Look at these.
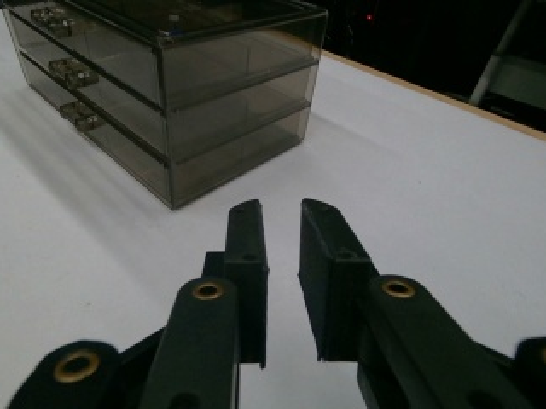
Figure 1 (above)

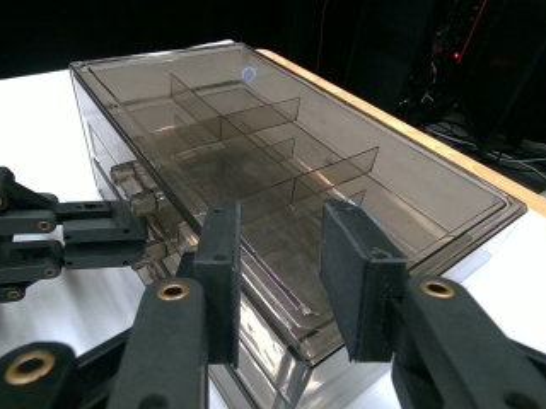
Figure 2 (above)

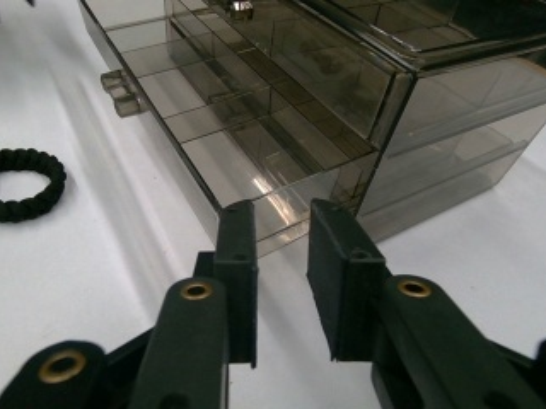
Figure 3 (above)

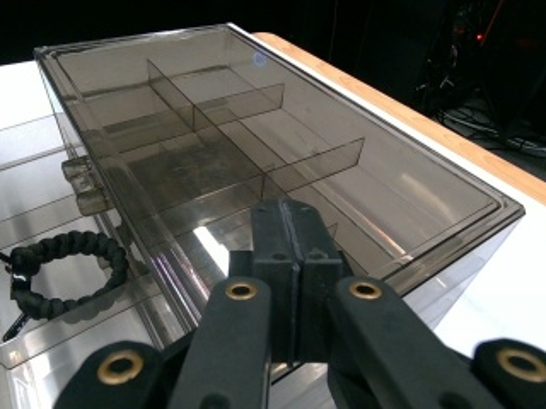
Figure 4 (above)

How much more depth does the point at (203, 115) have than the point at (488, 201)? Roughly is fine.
~55mm
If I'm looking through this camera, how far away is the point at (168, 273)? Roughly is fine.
~92mm
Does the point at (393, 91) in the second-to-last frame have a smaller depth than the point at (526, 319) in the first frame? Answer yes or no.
yes
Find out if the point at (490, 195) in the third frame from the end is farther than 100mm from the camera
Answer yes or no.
yes
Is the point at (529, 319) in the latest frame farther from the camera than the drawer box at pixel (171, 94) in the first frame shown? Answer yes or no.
yes
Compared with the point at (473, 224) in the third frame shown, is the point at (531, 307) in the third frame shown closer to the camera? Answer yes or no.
yes
